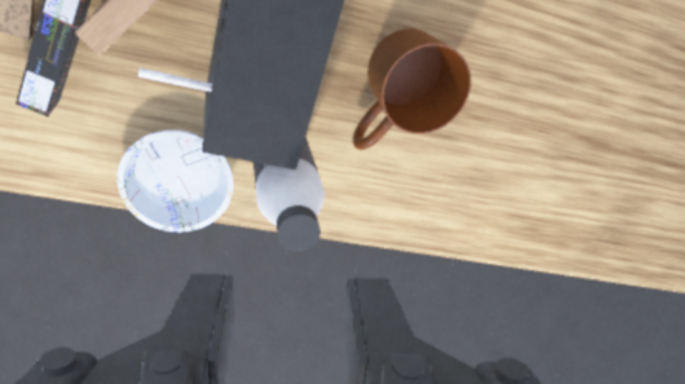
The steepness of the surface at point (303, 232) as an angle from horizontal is 0 degrees.
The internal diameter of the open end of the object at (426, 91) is 2.8 inches.
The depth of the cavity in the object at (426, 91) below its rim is 2.4 inches.
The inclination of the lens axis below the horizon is 59 degrees.
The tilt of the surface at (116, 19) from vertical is 90 degrees.
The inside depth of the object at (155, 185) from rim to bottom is 0.8 inches.
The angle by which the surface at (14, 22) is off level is 0 degrees.
